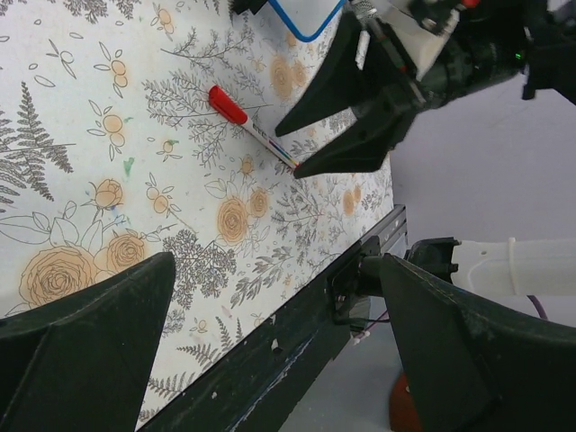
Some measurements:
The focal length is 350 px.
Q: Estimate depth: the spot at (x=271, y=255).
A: Approximately 36.1 centimetres.
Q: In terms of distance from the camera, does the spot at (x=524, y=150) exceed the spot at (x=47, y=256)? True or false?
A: True.
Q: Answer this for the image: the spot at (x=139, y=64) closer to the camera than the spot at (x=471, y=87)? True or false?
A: True.
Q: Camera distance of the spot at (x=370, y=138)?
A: Approximately 28.2 centimetres.
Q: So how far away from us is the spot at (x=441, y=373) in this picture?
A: Approximately 9.4 centimetres.
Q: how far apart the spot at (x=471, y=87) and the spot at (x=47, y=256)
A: Approximately 32.7 centimetres.
